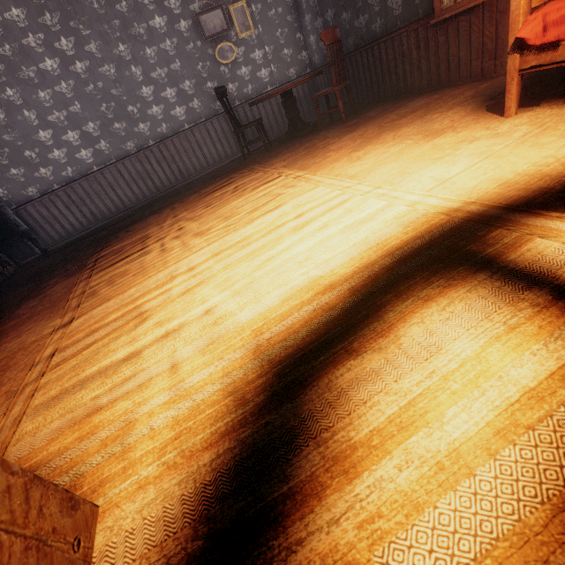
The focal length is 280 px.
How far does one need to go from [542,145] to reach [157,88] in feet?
20.4

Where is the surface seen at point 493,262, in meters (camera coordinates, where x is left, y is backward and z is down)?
(-0.78, -1.05, -0.07)

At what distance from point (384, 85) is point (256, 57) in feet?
9.32

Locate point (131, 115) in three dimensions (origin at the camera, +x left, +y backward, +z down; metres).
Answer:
(2.92, -5.48, -3.25)

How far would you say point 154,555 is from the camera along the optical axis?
2.30 ft

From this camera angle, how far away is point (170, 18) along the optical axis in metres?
5.14

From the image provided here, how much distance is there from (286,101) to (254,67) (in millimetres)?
1707

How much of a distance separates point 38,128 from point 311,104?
5476mm

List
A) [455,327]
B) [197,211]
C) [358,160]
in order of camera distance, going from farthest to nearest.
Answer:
[197,211], [358,160], [455,327]

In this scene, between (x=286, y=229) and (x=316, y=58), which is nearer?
(x=286, y=229)

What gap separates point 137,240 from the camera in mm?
3322

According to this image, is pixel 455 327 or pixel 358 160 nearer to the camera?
pixel 455 327

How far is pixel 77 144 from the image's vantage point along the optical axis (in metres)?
5.34

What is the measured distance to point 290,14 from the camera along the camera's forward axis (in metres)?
5.82

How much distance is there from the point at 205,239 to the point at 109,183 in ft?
15.4

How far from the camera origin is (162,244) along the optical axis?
278 centimetres

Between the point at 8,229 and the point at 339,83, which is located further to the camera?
the point at 8,229

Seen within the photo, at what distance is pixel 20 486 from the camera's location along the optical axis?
0.68m

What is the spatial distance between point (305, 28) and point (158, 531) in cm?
788

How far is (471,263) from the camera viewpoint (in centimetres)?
108

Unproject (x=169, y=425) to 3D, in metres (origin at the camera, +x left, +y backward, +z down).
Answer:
(0.40, -1.00, 0.50)

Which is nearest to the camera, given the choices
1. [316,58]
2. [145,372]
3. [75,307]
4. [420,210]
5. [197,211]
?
[145,372]

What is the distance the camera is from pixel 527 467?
1.92 feet
